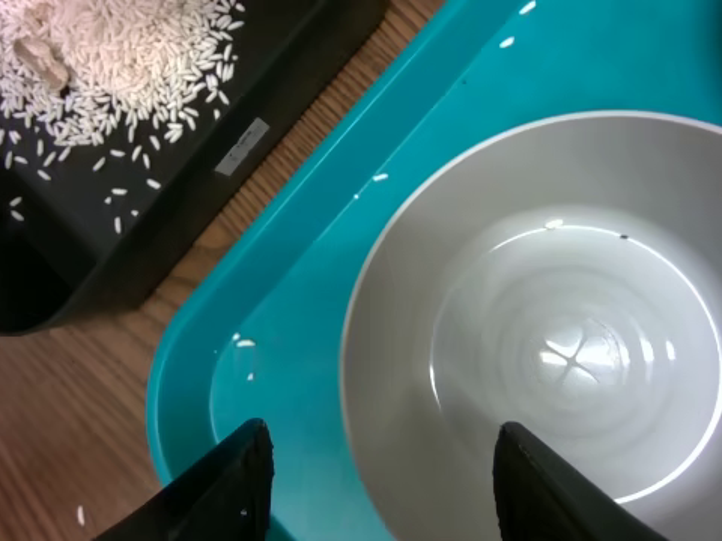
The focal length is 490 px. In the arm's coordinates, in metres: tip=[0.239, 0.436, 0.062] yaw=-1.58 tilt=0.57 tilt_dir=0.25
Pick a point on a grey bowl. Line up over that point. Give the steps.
Grey bowl: at (611, 293)
Where the gripper would land: (405, 411)
Gap right in the image ≈ 0.062 m
Gap up in the image ≈ 0.035 m
Image right, in the arm's axes = (cos(yaw), sin(yaw)) = (cos(-1.58), sin(-1.58)) = (-0.009, -1.000)
Image up, in the arm's axes = (-sin(yaw), cos(yaw)) = (1.000, -0.009)
Move = gap right · image right + gap up · image up = 0.062 · (-0.009, -1.000) + 0.035 · (1.000, -0.009) = (0.034, -0.062) m
New position = tip + move = (0.239, 0.436) + (0.034, -0.062) = (0.273, 0.374) m
Distance to move = √(0.034² + (-0.062)²) = 0.071 m
Lined up to begin with (within 0.02 m)? 0.071 ≥ 0.02, so no
